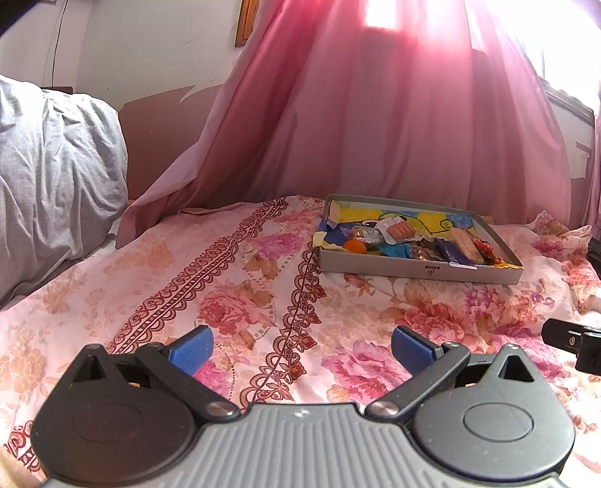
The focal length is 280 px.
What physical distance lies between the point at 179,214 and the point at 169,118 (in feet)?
1.636

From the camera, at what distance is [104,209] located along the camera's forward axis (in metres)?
0.455

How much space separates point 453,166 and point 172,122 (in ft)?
3.062

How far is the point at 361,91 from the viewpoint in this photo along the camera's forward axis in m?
0.658

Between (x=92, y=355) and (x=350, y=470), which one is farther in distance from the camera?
(x=92, y=355)

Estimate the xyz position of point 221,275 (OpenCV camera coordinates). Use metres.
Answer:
(-0.131, 0.024, 0.438)

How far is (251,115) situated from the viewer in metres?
0.615

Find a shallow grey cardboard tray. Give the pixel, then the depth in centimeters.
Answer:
(413, 268), 39.1 centimeters

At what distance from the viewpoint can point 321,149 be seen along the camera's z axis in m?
0.693

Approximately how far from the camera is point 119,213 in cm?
49.6

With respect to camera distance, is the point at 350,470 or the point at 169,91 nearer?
the point at 350,470

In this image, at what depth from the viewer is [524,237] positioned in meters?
0.500

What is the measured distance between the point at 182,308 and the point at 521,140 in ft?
2.652

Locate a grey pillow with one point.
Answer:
(56,187)

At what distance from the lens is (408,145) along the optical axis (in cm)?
68.4

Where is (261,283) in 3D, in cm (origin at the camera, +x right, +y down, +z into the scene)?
(-6.3, 3.5, 41.6)

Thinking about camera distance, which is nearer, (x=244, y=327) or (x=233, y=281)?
(x=244, y=327)

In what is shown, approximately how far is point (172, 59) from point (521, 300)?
4.037 ft

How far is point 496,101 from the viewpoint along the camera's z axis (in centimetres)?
57.6
